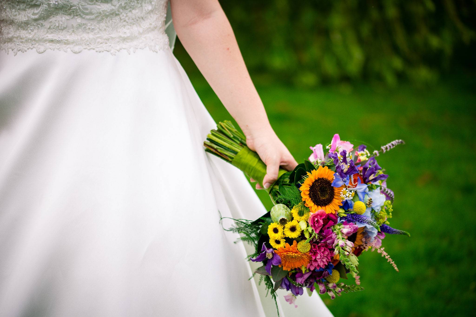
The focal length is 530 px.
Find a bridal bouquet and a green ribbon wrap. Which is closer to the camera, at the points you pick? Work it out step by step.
Bridal bouquet: pixel (313, 214), depth ≈ 94.9 cm
Green ribbon wrap: pixel (252, 166), depth ≈ 109.6 cm
Comparison: 94.9 < 109.6
Closer to the camera: bridal bouquet
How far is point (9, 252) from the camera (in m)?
0.877
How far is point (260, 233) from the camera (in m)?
1.004
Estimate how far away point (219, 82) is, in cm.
105.9
